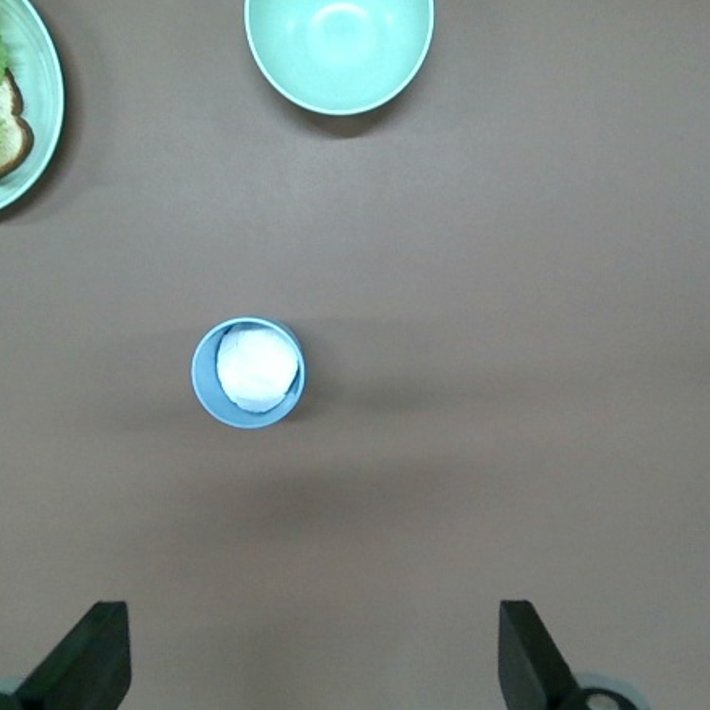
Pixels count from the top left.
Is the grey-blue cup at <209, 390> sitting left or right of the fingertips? Left.
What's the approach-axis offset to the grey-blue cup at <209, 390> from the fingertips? 35.4 cm.
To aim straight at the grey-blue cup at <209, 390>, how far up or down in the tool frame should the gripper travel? Up by 2.0 cm.
